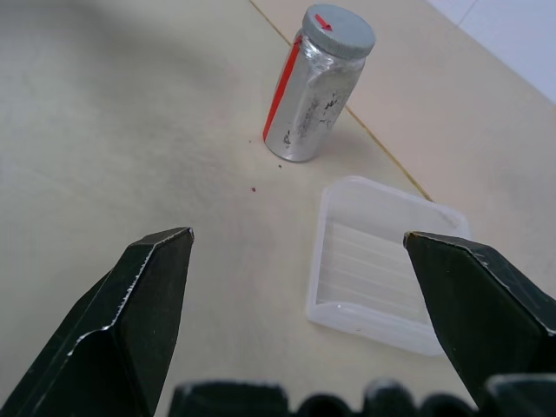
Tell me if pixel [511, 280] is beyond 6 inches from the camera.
No

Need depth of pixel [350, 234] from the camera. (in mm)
Maybe 263 millimeters.

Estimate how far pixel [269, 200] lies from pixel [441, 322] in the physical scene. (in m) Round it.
approx 0.19 meters

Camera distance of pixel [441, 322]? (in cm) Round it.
Somewhere near 8 centimeters.

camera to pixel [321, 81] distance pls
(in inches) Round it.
10 inches from the camera.

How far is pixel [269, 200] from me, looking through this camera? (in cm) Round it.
That's 27 centimeters.

